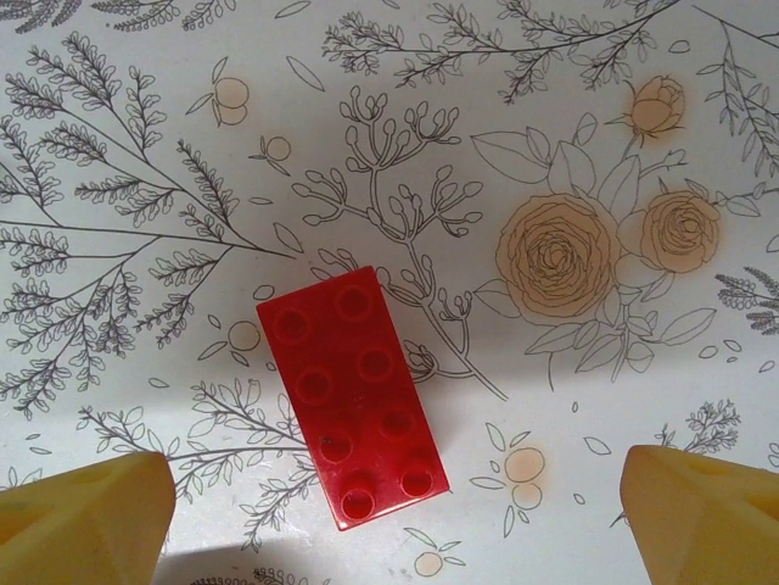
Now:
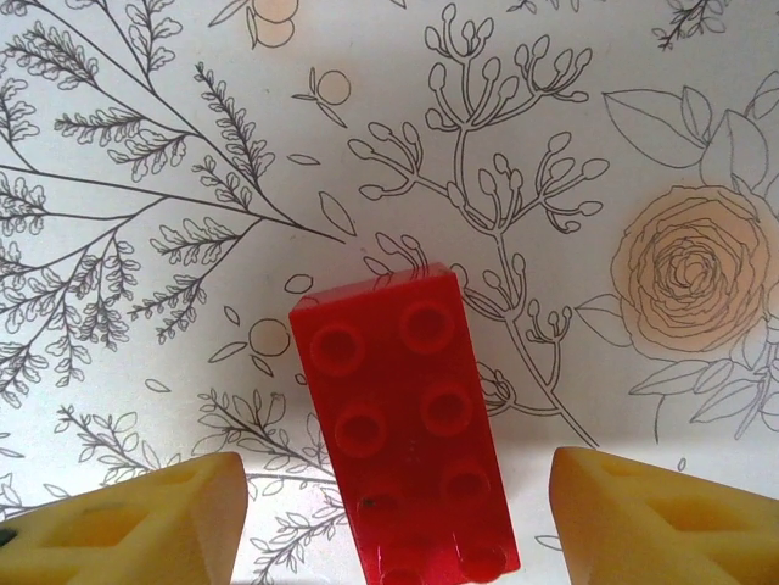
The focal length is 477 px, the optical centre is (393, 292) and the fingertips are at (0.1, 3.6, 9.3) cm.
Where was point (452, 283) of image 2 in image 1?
[370, 271]
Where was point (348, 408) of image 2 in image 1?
[304, 369]
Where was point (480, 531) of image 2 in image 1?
[413, 459]
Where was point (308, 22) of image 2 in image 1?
[256, 106]
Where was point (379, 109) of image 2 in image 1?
[312, 160]
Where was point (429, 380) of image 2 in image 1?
[360, 343]
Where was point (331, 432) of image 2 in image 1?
[293, 388]
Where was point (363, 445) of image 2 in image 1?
[317, 395]
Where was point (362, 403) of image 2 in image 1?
[314, 364]
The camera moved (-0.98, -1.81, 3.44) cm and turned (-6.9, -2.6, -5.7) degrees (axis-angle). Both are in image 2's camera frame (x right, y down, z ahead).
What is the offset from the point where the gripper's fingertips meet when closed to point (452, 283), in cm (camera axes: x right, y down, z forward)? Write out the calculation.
In image 1: (370, 271)
Lens distortion: small
Corrected for the turn = (370, 271) rotated by (6.9, 2.6, 5.7) degrees = (397, 212)
Shift in y = 212 - 283 = -71 px
Pixels from centre = 212 - 292 = -80 px
Depth = (focal length × move down - pixels from centre × move ahead) / shift = (477 × (-1.81) - (-80) × 3.44) / (-71) = (-863.37 - (-275.2)) / (-71) = -588.17 / (-71) = 8.3 cm
Right of the camera = (x - centre x) × depth / focal length = (452 - 393) × 8.3 / 477 = 1.0 cm
Down from the camera = (y - centre y) × depth / focal length = (283 - 292) × 8.3 / 477 = -0.2 cm
Offset = (right, down, depth) - fingertips = (1.0, -0.2, 8.3) - (0.1, 3.6, 9.3) = (0.9, -3.8, -1.0) cm
Between the fingers? no
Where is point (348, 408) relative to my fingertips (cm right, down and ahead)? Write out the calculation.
In image 1: (304, 369)
Lens distortion: small
Corrected for the turn = (304, 369) rotated by (6.9, 2.6, 5.7) degrees = (323, 303)
Shift in y = 303 - 408 = -105 px
Pixels from centre = 303 - 292 = 11 px
Depth = (focal length × move down - pixels from centre × move ahead) / shift = (477 × (-1.81) - 11 × 3.44) / (-105) = (-863.37 - 37.84) / (-105) = -901.21 / (-105) = 8.6 cm
Right of the camera = (x - centre x) × depth / focal length = (348 - 393) × 8.6 / 477 = -0.8 cm
Down from the camera = (y - centre y) × depth / focal length = (408 - 292) × 8.6 / 477 = 2.1 cm
Offset = (right, down, depth) - fingertips = (-0.8, 2.1, 8.6) - (0.1, 3.6, 9.3) = (-0.9, -1.5, -0.7) cm
Between the fingers? maybe
